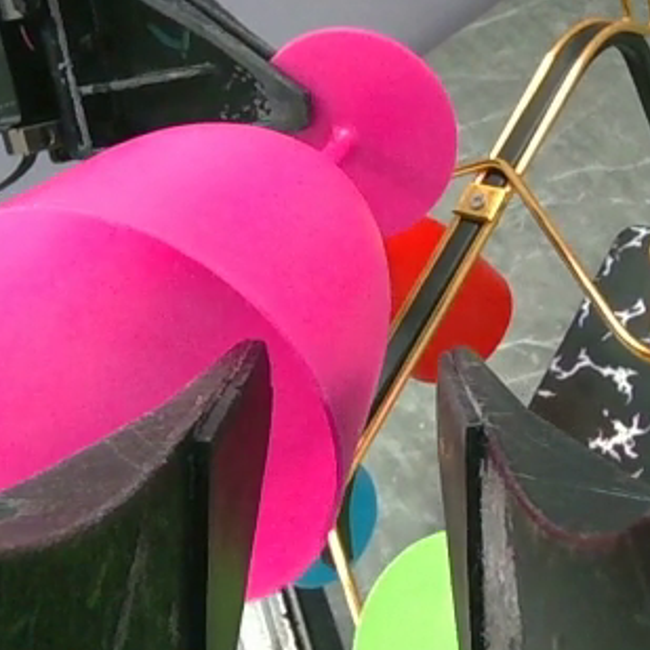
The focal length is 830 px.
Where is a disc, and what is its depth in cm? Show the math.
Position in the image: (386, 125)
Opposite edges: (305, 36), (442, 190)
Apparent span = √((442 - 305)² + (190 - 36)²) = 206 px
True span ≈ 7.1 cm
Distance from the camera = focal length · true span / apparent span = 830 · 7.1 / 206 = 28.6 cm
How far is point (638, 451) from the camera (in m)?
0.519
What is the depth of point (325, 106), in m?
0.280
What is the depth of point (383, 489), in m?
0.611
